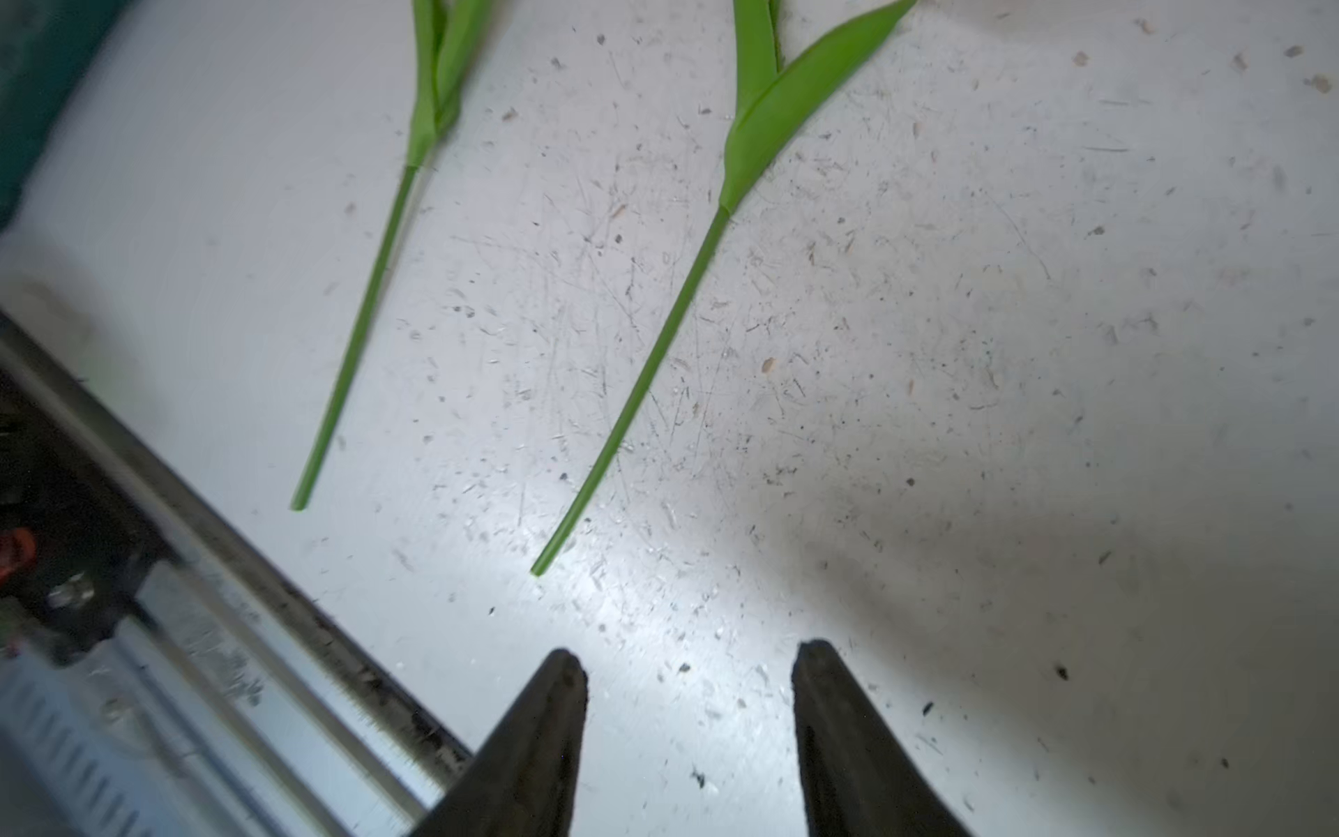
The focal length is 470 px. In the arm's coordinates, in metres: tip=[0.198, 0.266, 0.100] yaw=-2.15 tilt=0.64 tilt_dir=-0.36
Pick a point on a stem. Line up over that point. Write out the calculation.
Stem: pixel (722, 216)
Where the gripper would land: (721, 584)
Gap right in the picture ≈ 0.003 m
Gap up in the picture ≈ 0.144 m
Picture right, in the arm's axes = (cos(yaw), sin(yaw)) = (cos(-2.15), sin(-2.15)) = (-0.547, -0.837)
Picture up, in the arm's axes = (-sin(yaw), cos(yaw)) = (0.837, -0.547)
Move = gap right * picture right + gap up * picture up = 0.003 * (-0.547, -0.837) + 0.144 * (0.837, -0.547) = (0.119, -0.081) m
Goal = tip + move = (0.198, 0.266) + (0.119, -0.081) = (0.317, 0.185) m
Length of the move = sqrt(0.119^2 + (-0.081)^2) = 0.144 m
Lined up before moving (within 0.02 m)? 0.144 >= 0.02, so no
